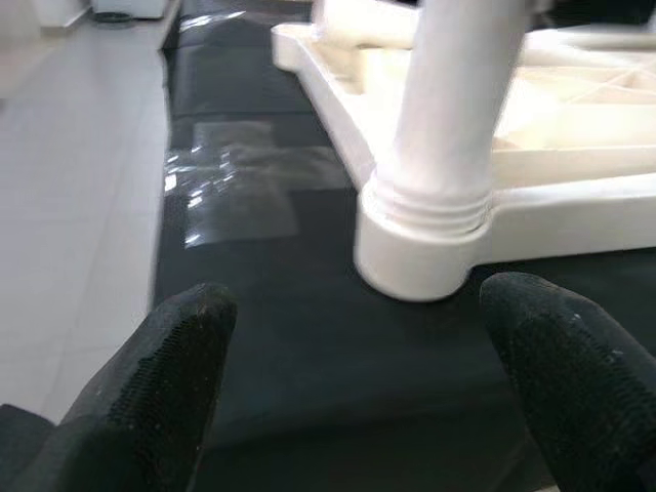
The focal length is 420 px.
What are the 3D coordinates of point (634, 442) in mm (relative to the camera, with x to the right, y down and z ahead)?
(43, 27, 58)

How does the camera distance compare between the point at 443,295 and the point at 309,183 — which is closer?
the point at 443,295

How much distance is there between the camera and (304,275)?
0.217 m

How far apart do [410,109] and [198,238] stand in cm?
13.5

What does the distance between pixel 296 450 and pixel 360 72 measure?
345 mm

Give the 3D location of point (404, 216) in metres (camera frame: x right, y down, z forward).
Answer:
(0.033, -0.014, 0.185)

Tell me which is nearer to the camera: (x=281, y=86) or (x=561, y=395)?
(x=561, y=395)

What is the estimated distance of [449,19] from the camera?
0.142 metres

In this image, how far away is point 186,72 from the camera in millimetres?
432

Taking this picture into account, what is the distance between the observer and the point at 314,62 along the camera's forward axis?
1.237 ft

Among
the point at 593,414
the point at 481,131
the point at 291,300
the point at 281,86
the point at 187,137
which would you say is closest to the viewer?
the point at 593,414

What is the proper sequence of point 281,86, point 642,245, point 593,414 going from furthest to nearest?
point 281,86 → point 642,245 → point 593,414

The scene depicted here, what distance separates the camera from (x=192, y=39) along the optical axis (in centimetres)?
52.9

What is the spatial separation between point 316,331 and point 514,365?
114mm

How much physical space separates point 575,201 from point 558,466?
187 mm

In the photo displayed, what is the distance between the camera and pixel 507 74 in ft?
0.500

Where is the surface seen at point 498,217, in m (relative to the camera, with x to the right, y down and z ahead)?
(0.085, -0.016, 0.211)

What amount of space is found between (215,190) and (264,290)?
0.322 ft

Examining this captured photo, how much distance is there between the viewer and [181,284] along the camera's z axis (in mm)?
204

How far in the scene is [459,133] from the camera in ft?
0.538

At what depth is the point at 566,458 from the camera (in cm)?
7.0

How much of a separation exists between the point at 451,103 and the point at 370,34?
282 mm

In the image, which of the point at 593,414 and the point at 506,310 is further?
the point at 506,310
